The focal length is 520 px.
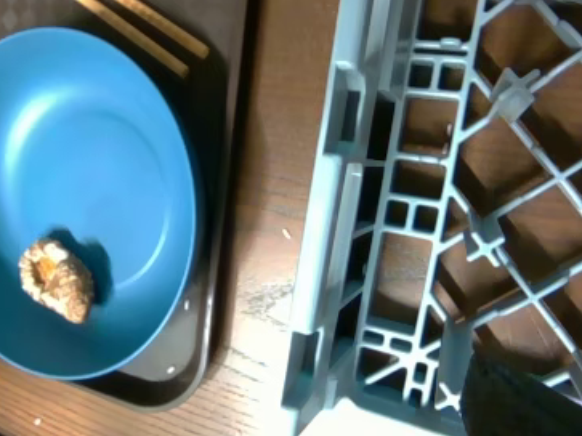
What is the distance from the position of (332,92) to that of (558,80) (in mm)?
128

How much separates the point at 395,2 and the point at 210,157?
13.6 cm

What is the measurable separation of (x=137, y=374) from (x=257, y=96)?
0.634ft

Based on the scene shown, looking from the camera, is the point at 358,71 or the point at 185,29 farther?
the point at 185,29

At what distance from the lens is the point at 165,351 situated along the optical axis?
0.32 m

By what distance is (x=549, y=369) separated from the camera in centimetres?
26.2

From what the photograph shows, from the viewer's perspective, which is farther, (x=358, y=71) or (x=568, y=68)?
(x=568, y=68)

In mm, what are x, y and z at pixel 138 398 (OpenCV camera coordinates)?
(-98, 116, 326)

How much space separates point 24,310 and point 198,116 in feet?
0.57

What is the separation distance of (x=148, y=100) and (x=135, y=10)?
6.3cm

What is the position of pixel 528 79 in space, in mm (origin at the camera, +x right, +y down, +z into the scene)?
(104, -62, 242)

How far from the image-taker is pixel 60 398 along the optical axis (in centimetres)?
35.9

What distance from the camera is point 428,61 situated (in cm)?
24.9

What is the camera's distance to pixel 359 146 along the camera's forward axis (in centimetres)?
20.7

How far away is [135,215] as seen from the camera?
0.32m

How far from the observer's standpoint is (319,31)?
0.28m

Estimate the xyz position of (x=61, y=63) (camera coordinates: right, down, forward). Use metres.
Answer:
(-0.137, -0.093, 0.296)

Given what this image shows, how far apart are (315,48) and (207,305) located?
15.7cm

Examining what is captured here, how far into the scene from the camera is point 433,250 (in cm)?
25.5

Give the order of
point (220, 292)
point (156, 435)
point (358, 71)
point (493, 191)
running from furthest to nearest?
point (156, 435) → point (220, 292) → point (493, 191) → point (358, 71)

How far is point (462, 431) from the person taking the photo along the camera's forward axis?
0.280 ft

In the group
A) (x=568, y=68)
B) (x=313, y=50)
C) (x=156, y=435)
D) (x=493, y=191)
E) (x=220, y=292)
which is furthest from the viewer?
(x=156, y=435)

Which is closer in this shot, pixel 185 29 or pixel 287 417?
pixel 287 417
